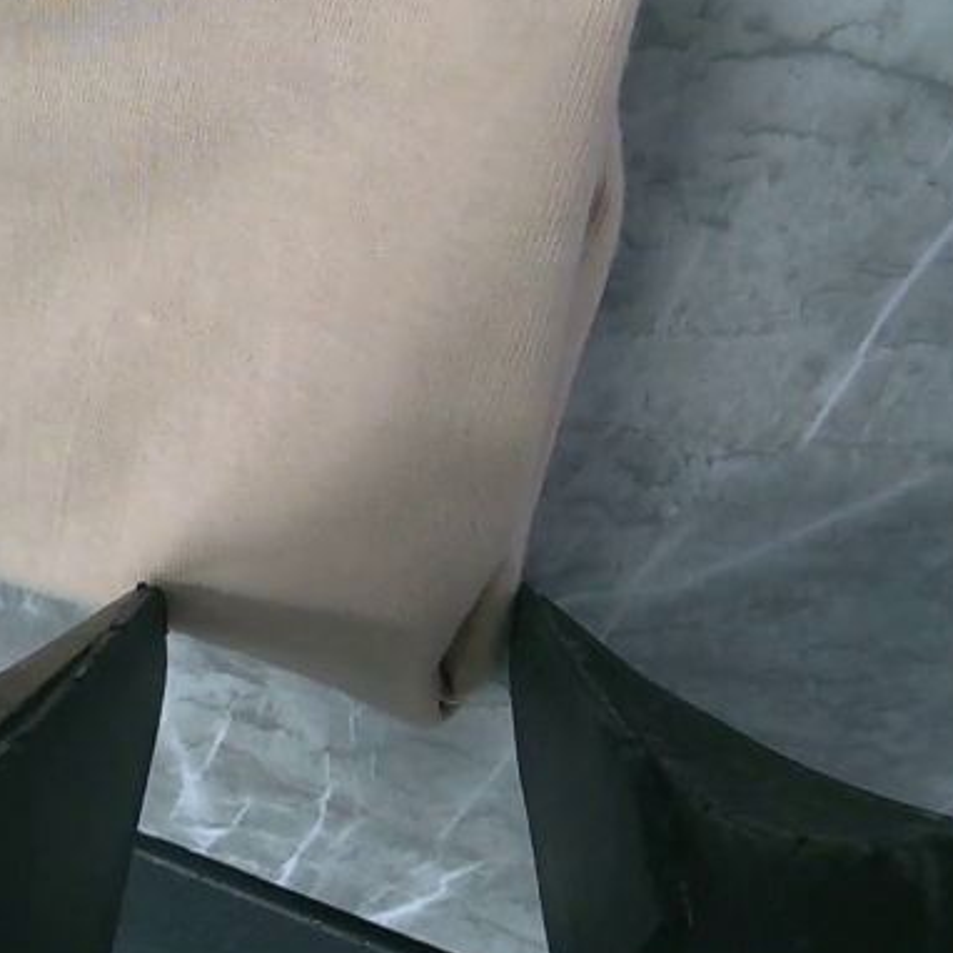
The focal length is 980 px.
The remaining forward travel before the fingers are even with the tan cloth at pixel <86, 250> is 3.5cm.
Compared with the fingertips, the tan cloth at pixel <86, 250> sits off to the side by 3.5cm left.
